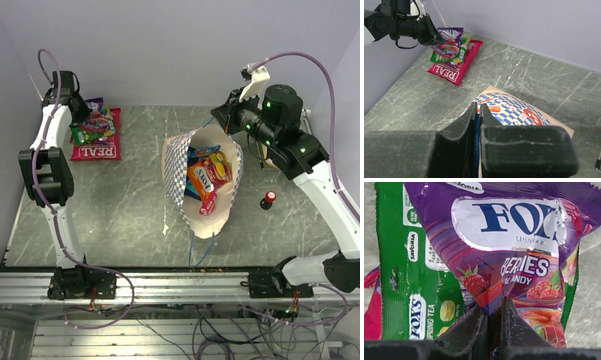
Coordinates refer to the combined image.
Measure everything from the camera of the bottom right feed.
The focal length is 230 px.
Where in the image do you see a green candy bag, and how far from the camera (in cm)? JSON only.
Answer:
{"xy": [407, 278], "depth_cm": 14.0}

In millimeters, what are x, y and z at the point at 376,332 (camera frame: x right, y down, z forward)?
(-100, 59, 231)

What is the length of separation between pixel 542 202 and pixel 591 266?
0.219 m

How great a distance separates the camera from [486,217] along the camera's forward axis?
0.116 metres

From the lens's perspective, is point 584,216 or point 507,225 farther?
point 584,216

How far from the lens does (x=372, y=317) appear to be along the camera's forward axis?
235 mm

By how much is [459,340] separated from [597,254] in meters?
0.295

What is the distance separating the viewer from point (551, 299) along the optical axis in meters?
0.151

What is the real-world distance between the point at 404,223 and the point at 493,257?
0.184 feet

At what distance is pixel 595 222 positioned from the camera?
0.499ft

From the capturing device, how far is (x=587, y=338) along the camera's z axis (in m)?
0.331

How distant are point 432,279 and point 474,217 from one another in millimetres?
46

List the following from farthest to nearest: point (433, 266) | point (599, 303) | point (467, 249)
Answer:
1. point (599, 303)
2. point (433, 266)
3. point (467, 249)

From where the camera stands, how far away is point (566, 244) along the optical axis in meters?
0.147

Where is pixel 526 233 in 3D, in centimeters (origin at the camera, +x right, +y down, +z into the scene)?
(2.4, -2.0, 12.3)

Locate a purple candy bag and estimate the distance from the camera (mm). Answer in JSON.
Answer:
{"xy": [509, 230], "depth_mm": 119}

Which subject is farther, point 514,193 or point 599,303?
point 599,303

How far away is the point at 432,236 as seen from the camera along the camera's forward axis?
117 millimetres

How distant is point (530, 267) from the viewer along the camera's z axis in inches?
5.24
